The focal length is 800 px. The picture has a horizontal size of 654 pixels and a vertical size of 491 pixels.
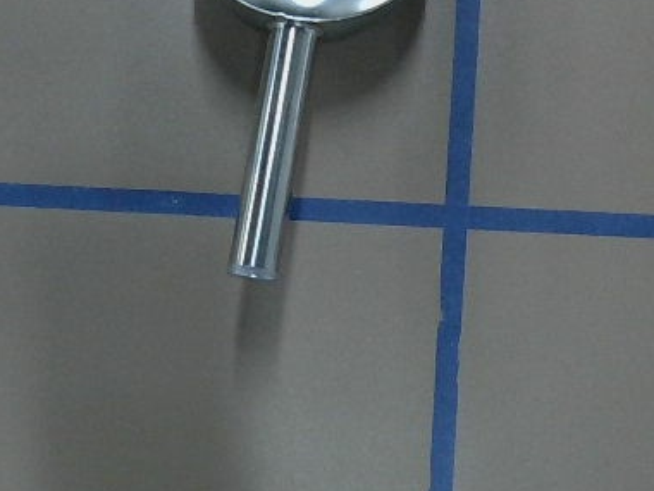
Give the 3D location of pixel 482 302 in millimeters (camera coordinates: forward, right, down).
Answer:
(335, 64, 23)

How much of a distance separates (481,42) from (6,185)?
208 millimetres

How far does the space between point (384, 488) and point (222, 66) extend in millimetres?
188

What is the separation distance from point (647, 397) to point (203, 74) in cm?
22.6

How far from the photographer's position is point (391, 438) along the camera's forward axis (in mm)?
334

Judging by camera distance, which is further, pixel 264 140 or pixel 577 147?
pixel 577 147

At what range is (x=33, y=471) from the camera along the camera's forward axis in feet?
1.085

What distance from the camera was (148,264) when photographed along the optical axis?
1.086 ft

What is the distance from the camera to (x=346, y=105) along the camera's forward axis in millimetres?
332

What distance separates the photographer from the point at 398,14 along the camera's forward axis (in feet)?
1.089

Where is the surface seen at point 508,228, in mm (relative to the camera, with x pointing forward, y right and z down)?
(335, 75, -7)

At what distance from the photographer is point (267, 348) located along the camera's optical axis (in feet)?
1.092

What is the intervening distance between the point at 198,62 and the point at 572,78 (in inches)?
6.08

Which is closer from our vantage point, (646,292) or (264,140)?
(264,140)

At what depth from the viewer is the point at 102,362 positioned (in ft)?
1.086

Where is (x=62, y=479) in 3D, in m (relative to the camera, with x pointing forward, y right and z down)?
(0.331, -0.112, 0.099)

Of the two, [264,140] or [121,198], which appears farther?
[121,198]

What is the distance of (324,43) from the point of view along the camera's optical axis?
331 mm

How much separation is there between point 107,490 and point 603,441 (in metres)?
0.207

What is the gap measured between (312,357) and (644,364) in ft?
0.445

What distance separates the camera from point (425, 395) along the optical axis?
1.097 feet
